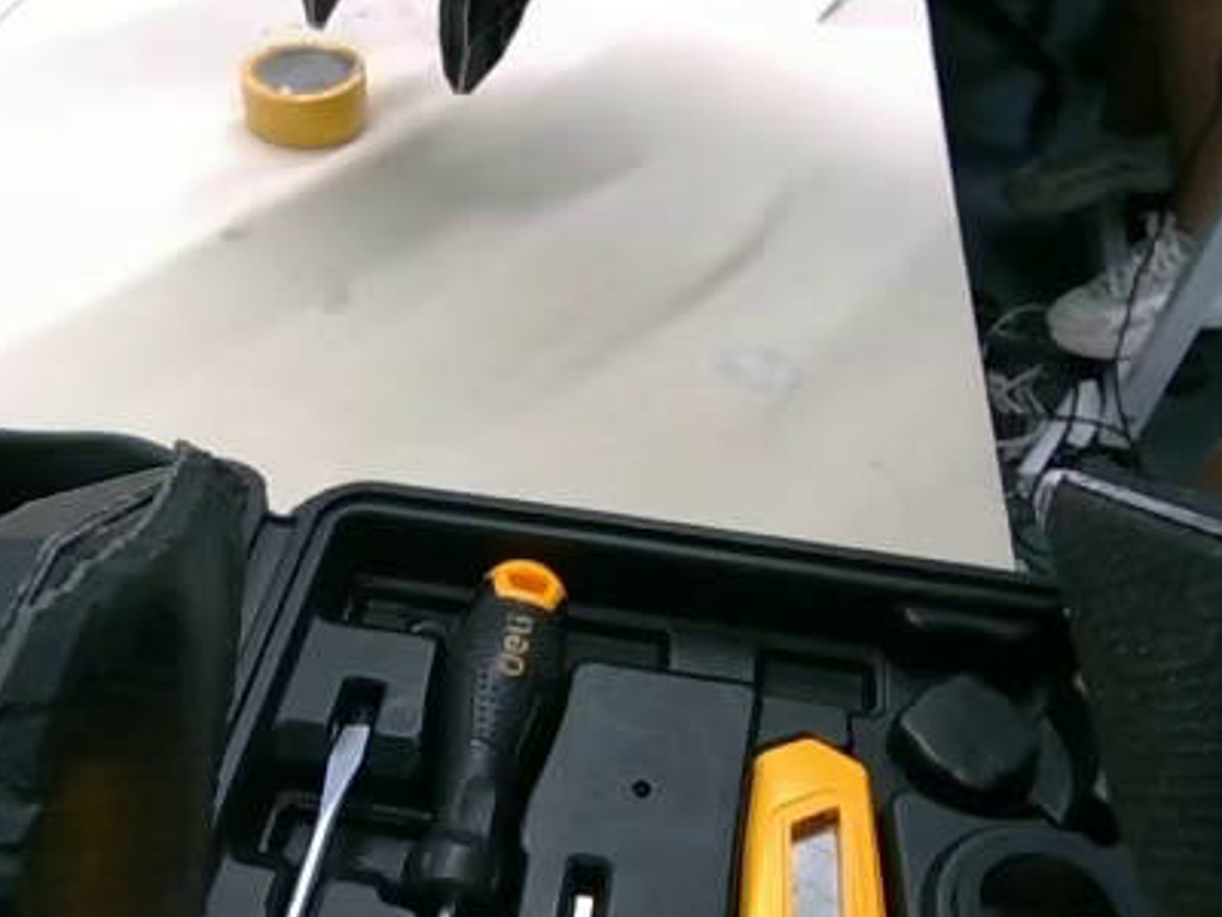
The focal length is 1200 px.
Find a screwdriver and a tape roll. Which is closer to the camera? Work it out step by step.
Screwdriver: at (502, 655), depth ≈ 24.7 cm
Tape roll: at (307, 102), depth ≈ 40.9 cm
Depths: 24.7 < 40.9
Answer: screwdriver
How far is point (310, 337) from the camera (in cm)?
35.7
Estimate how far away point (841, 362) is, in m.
0.38
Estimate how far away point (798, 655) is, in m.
0.28
